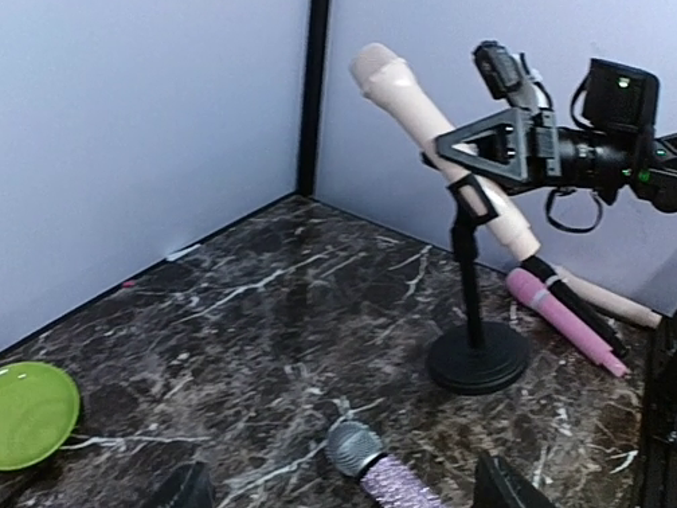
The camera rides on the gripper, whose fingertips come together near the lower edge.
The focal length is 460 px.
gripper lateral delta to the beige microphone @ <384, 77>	right 40 mm
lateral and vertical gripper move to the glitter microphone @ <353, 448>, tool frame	right 16 mm, then down 242 mm
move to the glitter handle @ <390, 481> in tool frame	right 47 mm, then down 254 mm, then forward 187 mm
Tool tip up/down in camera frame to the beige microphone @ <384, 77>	up
